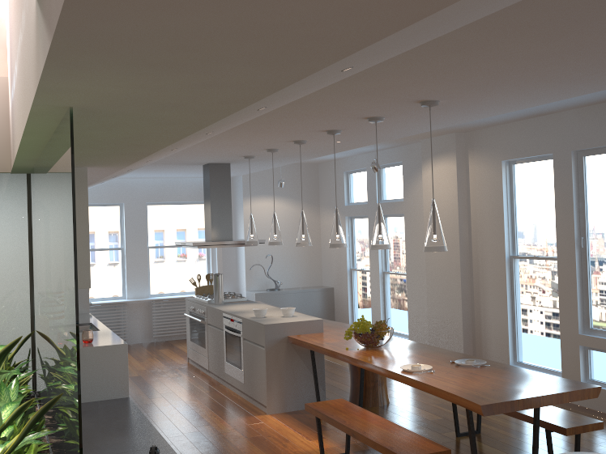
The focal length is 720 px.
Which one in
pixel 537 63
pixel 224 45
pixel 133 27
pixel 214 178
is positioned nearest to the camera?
pixel 133 27

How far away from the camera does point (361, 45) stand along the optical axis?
6.90 feet

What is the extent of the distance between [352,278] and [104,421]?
239 inches

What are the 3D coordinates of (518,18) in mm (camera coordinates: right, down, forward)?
(842, -819, 2805)

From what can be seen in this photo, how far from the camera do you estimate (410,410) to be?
6.63 m

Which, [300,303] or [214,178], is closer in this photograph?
[214,178]

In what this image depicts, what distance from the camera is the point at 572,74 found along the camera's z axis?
3993 mm

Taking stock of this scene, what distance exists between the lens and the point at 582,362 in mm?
6614

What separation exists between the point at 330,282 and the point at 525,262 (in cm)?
444

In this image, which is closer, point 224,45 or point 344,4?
point 344,4

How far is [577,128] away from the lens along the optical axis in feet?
21.4

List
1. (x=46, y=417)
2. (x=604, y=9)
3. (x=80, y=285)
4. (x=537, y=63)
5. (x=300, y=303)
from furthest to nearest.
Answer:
(x=300, y=303)
(x=80, y=285)
(x=46, y=417)
(x=537, y=63)
(x=604, y=9)

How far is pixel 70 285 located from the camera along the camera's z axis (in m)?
3.14

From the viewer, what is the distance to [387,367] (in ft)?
16.8

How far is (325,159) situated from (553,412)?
6348 millimetres

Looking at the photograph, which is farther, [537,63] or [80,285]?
[80,285]

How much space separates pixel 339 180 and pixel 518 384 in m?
6.72

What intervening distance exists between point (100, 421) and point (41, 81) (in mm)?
3406

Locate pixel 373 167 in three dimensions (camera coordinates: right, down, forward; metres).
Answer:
(0.79, -0.67, 7.97)

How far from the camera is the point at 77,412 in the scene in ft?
9.83

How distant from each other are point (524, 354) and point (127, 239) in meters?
6.18

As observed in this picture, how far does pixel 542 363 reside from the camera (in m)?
7.17

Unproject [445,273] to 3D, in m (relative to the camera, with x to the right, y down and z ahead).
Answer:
(1.63, 0.53, 8.29)
